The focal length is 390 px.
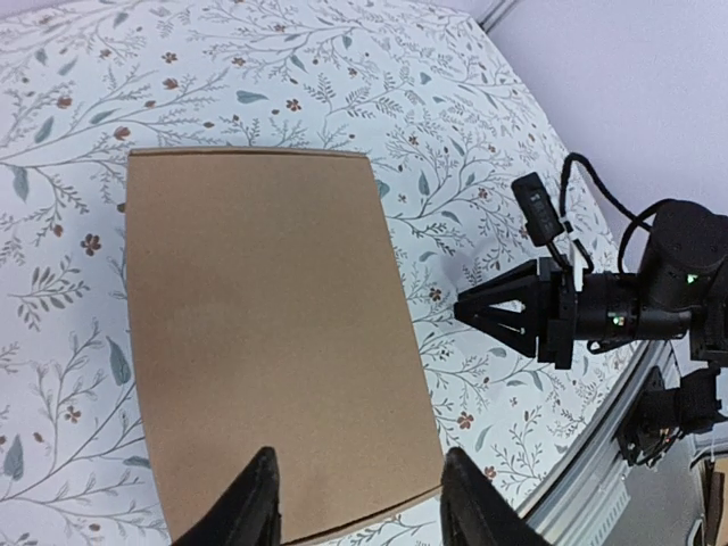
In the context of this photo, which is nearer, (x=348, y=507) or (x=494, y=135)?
(x=348, y=507)

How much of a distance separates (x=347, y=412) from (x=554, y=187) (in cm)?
48.9

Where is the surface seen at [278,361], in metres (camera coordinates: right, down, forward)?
(-0.048, 0.055, 0.218)

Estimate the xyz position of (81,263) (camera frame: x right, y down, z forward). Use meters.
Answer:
(-0.205, -0.003, 0.235)

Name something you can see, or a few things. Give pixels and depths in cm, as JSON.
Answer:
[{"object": "box", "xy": [267, 342], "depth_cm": 21.9}]

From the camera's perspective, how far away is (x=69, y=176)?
24.8cm

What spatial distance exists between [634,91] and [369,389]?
2.223ft

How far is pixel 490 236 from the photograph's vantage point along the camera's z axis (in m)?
0.429

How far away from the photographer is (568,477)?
1.201 ft

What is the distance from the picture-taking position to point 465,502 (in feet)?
0.230

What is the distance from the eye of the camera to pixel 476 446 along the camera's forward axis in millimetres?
327

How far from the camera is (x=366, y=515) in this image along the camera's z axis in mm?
206

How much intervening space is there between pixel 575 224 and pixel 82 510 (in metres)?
0.666

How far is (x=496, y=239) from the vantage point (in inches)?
17.01

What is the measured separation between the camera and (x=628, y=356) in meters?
0.498

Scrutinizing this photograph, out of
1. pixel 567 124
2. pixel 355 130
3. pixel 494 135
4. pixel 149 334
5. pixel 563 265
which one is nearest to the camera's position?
pixel 149 334

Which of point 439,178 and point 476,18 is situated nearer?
point 439,178

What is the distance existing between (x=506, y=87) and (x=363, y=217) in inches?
19.22
